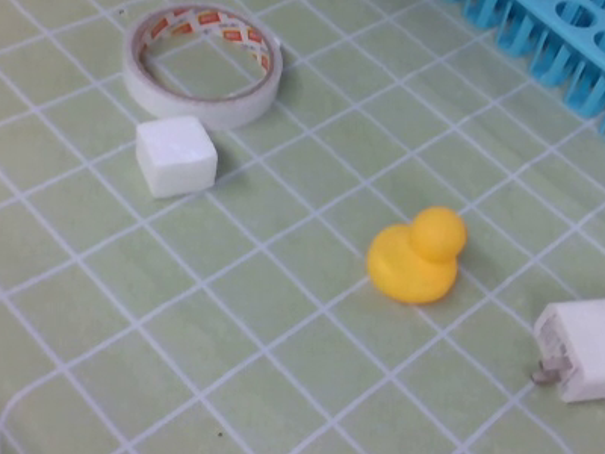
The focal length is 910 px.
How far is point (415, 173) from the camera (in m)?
0.535
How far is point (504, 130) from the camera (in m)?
0.573
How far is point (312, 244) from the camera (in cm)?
48.7
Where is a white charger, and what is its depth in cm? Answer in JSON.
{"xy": [604, 347], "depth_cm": 44.7}
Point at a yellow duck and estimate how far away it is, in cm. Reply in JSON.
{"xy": [413, 267], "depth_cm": 46.0}
